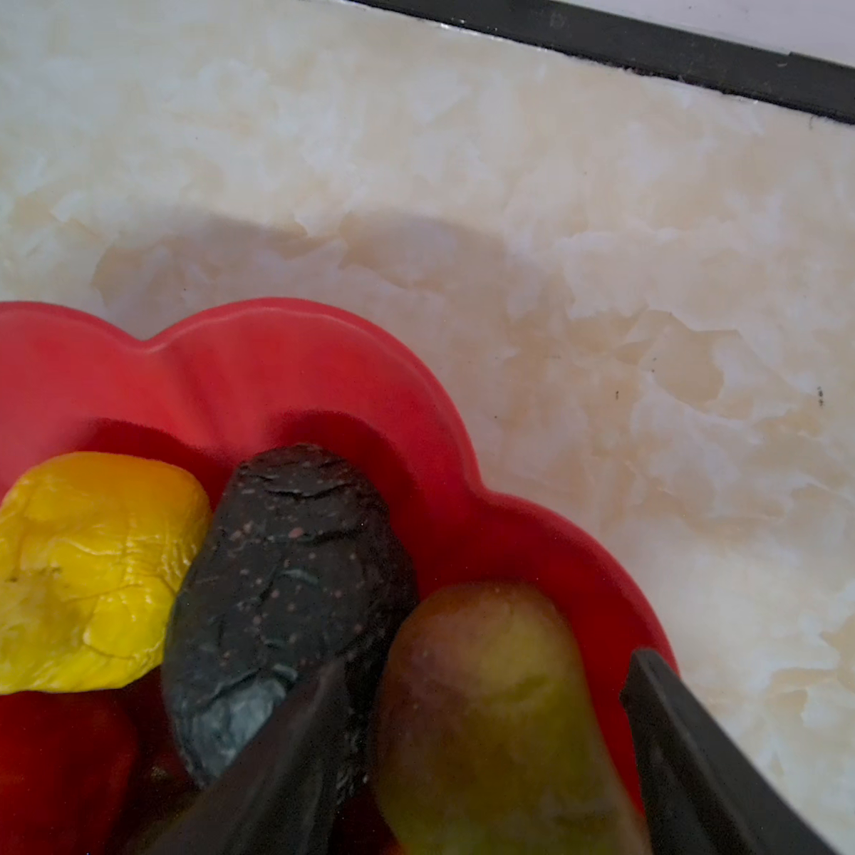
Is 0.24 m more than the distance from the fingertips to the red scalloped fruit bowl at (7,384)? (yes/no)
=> Yes.
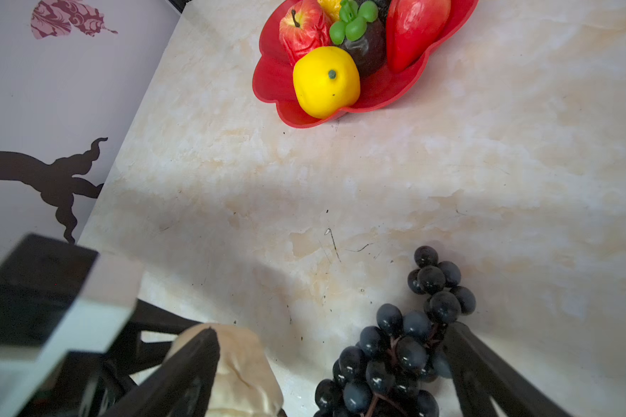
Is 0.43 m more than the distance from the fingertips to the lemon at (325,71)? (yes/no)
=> Yes.
